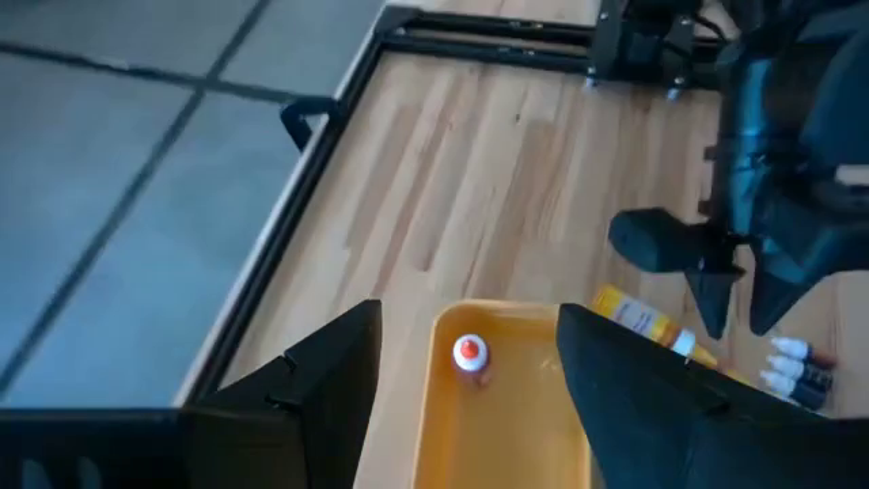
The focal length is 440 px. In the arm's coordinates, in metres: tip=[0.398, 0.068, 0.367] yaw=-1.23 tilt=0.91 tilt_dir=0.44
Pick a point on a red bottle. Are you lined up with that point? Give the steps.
Red bottle: at (470, 353)
Where the gripper would land, going straight down: (501, 466)
Offset right in the image ≈ -0.017 m
Offset up in the image ≈ 0.074 m
Image right, in the arm's axes = (cos(yaw), sin(yaw)) = (cos(-1.23), sin(-1.23)) = (0.334, -0.942)
Image up, in the arm's axes = (-sin(yaw), cos(yaw)) = (0.942, 0.334)
Move = offset right × image right + offset up × image up = -0.017 × (0.334, -0.942) + 0.074 × (0.942, 0.334) = (0.064, 0.041) m
New position = tip + move = (0.398, 0.068) + (0.064, 0.041) = (0.462, 0.109) m
Length of the move = √(0.064² + 0.041²) = 0.076 m
Lined up (within 0.02 m)? 0.076 ≥ 0.02, so no
